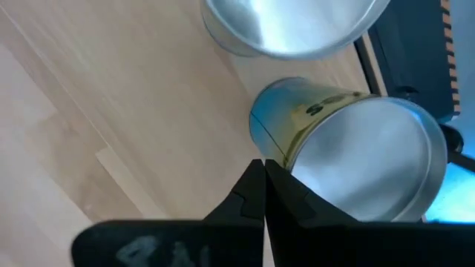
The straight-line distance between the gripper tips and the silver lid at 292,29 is 2.4 inches.
